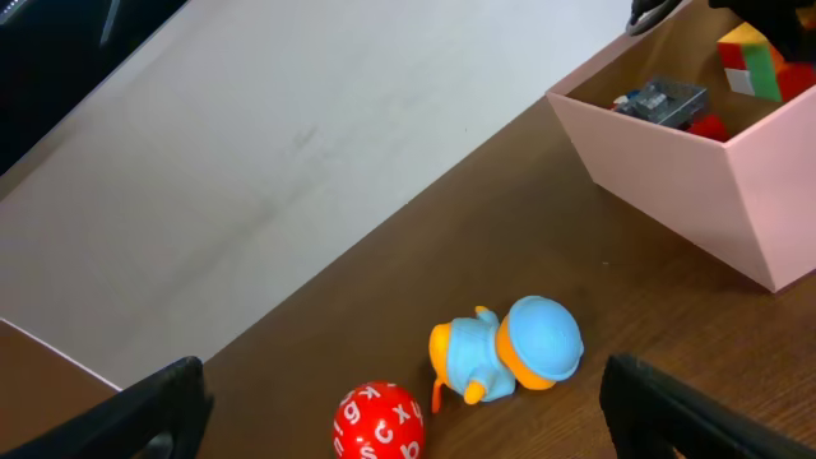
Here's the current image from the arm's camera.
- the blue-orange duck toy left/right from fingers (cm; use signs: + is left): -5.4
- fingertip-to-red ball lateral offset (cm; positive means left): 1.9
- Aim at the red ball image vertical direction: down
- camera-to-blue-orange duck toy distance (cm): 27.7
